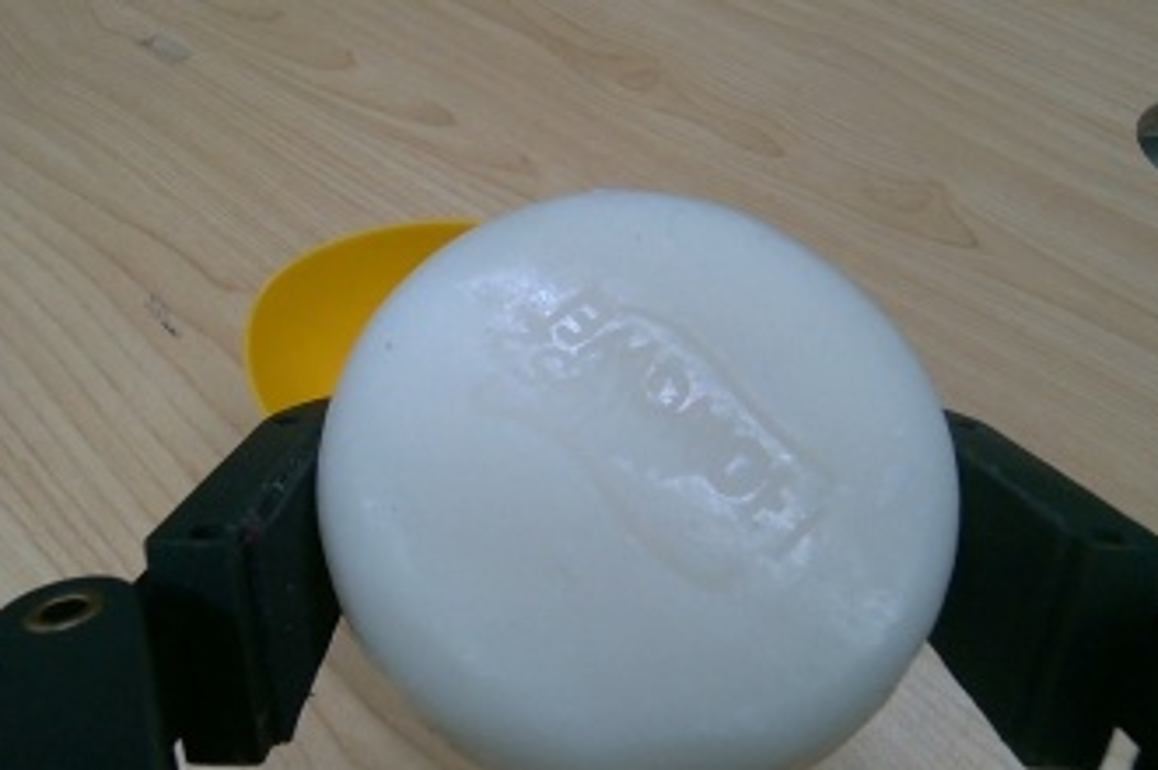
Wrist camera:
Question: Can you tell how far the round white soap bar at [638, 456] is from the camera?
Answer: 6.9 cm

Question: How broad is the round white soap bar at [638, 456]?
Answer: 6.0 cm

